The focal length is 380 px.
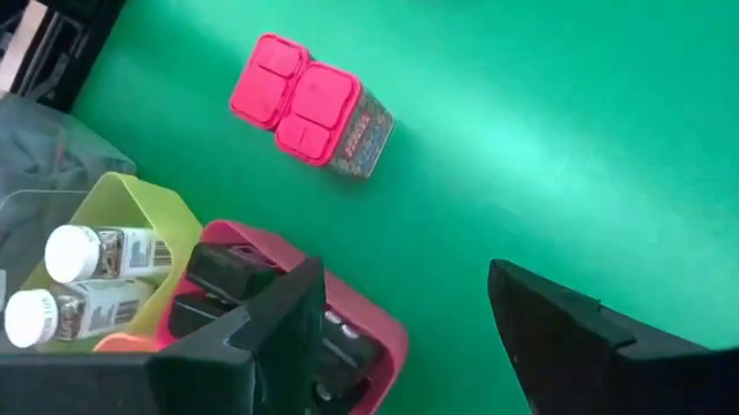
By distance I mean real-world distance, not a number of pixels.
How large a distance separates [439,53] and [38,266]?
436mm

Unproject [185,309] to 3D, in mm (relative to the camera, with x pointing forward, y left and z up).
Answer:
(277, 141, -74)

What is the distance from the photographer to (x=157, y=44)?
1.409 feet

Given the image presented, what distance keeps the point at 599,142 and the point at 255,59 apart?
25.5cm

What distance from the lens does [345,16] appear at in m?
0.344

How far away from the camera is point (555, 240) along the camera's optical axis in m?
0.271

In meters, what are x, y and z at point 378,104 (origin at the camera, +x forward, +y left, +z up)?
(0.283, -0.003, 0.080)

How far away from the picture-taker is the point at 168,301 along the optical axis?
1.038ft

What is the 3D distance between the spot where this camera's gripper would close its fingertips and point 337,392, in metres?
0.159

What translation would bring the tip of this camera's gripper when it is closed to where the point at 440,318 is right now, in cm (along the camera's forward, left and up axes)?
(18.7, -4.2, -6.7)

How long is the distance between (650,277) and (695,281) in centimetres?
2.5

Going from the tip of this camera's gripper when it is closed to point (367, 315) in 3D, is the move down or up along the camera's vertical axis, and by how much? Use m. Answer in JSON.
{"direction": "down", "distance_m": 0.061}

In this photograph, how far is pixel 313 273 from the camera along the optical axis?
0.305 ft

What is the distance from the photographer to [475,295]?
0.288m

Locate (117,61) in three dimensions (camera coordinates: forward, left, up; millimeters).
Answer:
(453, 315, 182)

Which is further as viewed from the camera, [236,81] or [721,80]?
[236,81]

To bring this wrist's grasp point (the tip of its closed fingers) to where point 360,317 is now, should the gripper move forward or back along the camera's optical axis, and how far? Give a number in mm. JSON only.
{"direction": "forward", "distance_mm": 160}

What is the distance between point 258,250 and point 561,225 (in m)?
0.229

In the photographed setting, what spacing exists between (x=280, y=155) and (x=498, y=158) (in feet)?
0.655

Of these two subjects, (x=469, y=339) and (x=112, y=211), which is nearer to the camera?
(x=469, y=339)

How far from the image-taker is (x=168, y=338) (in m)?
0.310

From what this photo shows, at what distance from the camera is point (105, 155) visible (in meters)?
0.400

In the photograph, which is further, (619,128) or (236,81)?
(236,81)

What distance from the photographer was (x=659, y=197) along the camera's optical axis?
9.85 inches

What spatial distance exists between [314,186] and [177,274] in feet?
0.453
